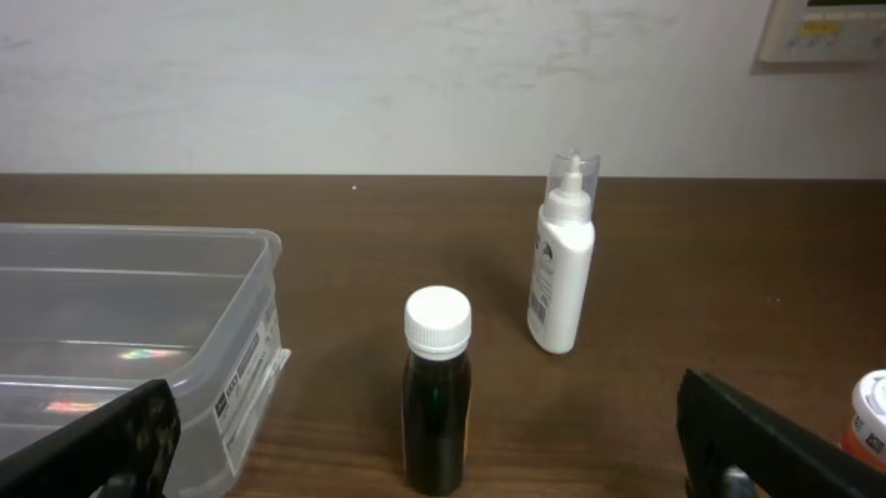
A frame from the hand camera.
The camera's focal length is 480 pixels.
To hold on to the container located at [88, 310] for as long as possible while panning, which way should the camera go, left or right?
[A] right
[B] left
B
To push the container located at [88, 310] off the nearer of the photo's left and right edges, which side of it do I poke, left or right?
[A] left
[B] right
B
